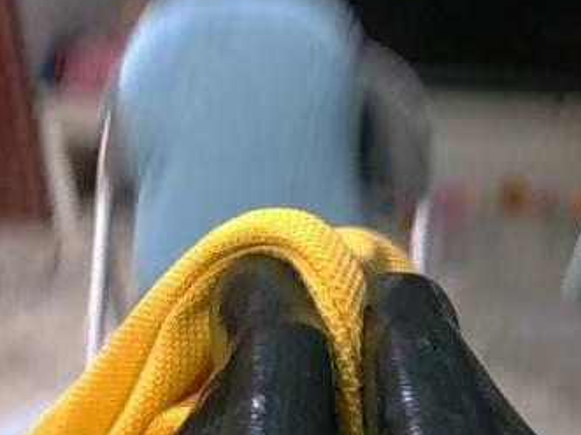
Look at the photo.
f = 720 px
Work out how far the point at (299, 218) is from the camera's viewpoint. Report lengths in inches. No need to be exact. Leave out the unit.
4
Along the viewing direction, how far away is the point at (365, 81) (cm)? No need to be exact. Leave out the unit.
90
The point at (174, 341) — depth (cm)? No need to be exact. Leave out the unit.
10
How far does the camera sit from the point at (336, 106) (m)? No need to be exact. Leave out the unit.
0.88
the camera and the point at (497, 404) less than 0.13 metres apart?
yes
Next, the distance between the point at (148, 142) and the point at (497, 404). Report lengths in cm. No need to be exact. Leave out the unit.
86
